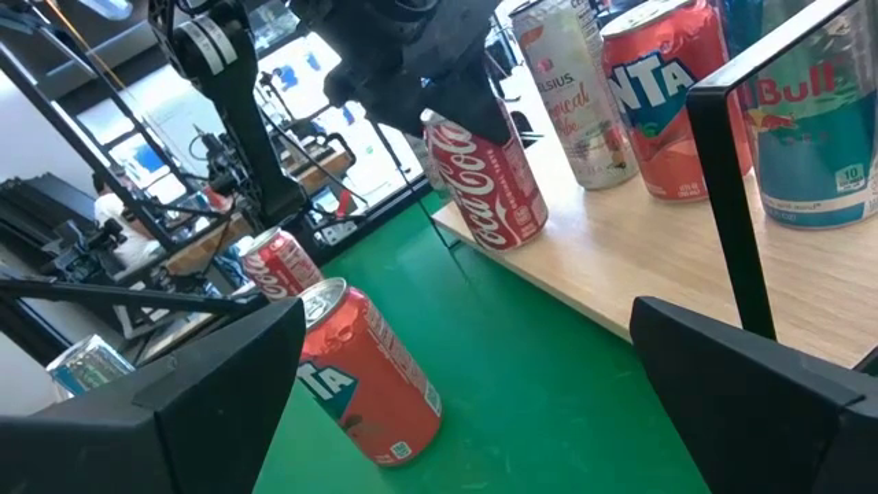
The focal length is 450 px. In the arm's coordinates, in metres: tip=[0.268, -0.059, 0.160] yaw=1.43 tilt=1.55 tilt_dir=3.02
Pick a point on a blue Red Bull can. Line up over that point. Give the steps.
Blue Red Bull can: pixel (823, 137)
Spot straight below the gripper: below the picture
Gap right in the picture: about 0.158 m
Gap up in the picture: about 0.111 m
Picture right, in the arm's axes = (cos(yaw), sin(yaw)) = (cos(1.43), sin(1.43)) = (0.140, 0.990)
Picture up, in the arm's axes = (-sin(yaw), cos(yaw)) = (-0.990, 0.140)
Move = gap right * picture right + gap up * picture up = 0.158 * (0.140, 0.990) + 0.111 * (-0.990, 0.140) = (-0.088, 0.172) m
New position = tip + move = (0.268, -0.059) + (-0.088, 0.172) = (0.180, 0.113) m
Distance to move = sqrt((-0.088)^2 + 0.172^2) = 0.193 m
Lined up before the move (within 0.02 m)? 0.193 >= 0.02, so no
